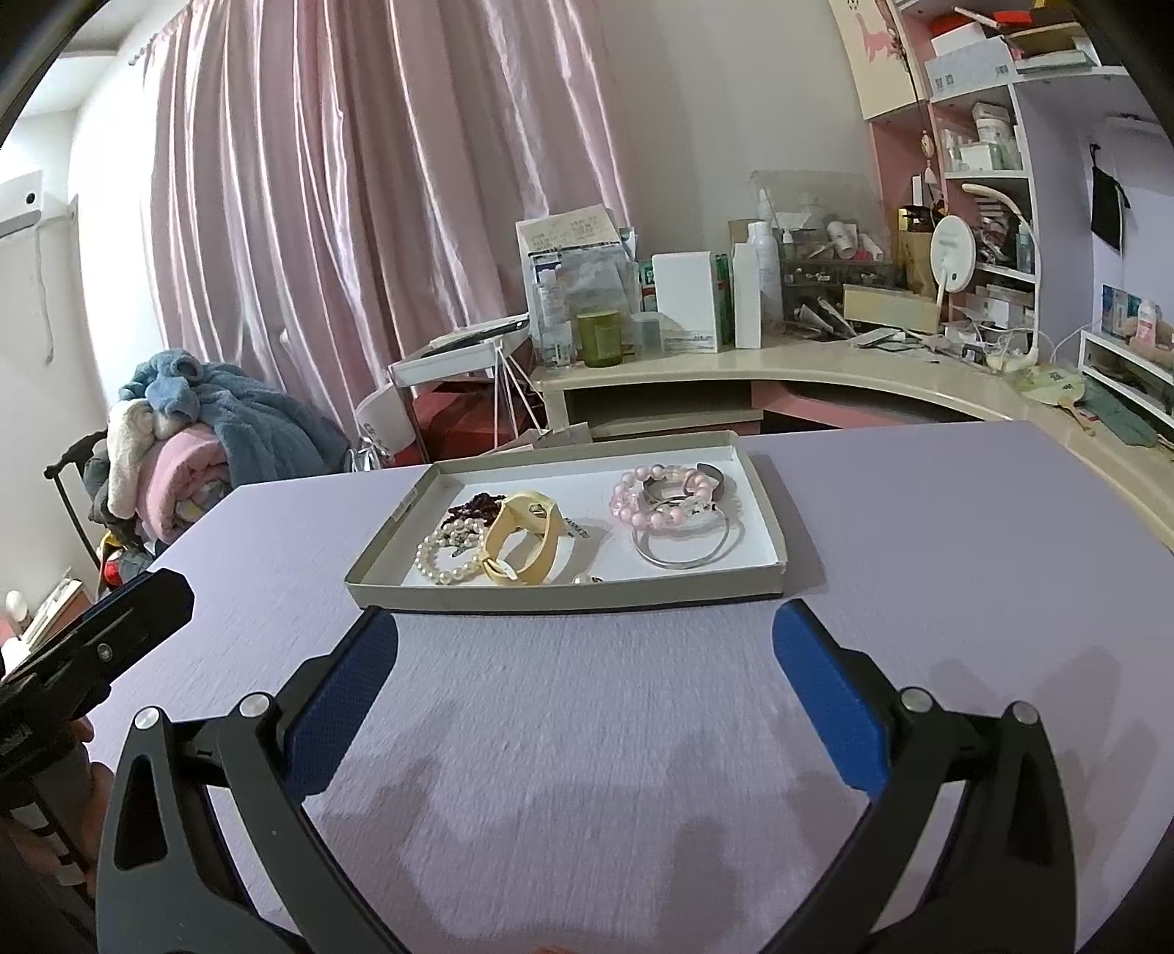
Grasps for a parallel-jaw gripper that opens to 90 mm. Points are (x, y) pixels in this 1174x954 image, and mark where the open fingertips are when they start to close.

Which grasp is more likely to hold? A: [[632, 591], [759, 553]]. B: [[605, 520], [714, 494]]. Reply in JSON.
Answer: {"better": "B", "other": "slips"}

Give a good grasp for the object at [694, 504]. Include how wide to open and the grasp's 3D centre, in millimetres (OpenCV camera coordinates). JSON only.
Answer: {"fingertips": [[615, 532], [720, 495]], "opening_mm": 90, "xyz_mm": [63, 28, 336]}

